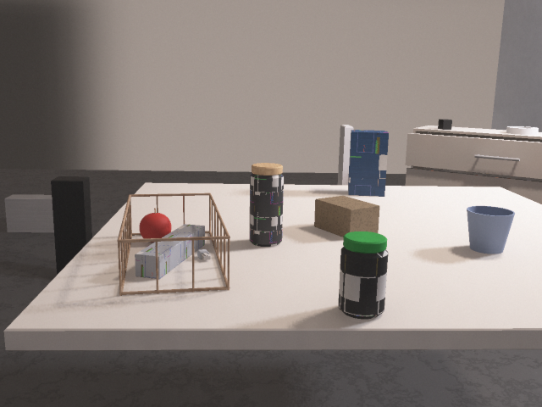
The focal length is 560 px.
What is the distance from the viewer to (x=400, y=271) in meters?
0.932

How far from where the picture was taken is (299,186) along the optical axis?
5.409 feet

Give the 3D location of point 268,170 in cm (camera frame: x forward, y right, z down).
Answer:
(101.8, -0.4, -6.1)

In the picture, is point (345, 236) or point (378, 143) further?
point (378, 143)

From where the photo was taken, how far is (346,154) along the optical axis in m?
2.393

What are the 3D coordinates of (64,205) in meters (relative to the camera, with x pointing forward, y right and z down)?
(2.483, -0.912, 0.009)

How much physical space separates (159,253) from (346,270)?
0.311m

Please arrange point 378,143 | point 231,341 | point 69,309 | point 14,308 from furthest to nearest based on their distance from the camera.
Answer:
point 14,308, point 378,143, point 69,309, point 231,341

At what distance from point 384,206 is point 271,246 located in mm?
465

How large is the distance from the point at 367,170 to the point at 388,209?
0.173m

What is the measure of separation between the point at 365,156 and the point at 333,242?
1.596 feet

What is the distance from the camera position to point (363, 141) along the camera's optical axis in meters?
1.508

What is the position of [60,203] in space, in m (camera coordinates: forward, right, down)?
(2.480, -0.930, 0.002)

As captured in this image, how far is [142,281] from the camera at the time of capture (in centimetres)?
86.4

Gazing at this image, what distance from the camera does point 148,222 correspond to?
103.8 cm

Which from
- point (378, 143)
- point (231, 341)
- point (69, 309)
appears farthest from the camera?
point (378, 143)

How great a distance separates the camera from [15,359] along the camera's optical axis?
6.084 ft

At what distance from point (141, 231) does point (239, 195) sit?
49.5 cm

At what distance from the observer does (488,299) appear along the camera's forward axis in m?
0.819

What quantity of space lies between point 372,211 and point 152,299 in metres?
0.517

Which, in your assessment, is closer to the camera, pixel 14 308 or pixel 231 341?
pixel 231 341

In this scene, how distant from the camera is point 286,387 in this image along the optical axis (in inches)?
67.73
